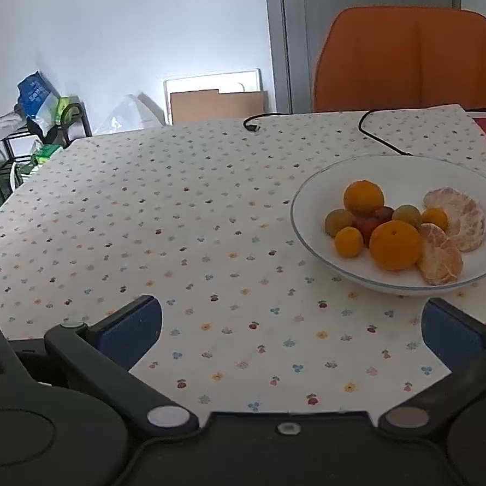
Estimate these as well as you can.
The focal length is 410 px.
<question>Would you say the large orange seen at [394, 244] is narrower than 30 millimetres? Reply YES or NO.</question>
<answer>NO</answer>
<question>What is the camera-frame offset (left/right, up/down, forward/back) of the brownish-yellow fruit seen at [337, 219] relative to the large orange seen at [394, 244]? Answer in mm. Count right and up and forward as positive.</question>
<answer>[-40, 18, 50]</answer>
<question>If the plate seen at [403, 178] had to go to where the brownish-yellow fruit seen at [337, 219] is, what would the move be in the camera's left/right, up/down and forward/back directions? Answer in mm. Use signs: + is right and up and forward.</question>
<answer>[-78, -41, -57]</answer>
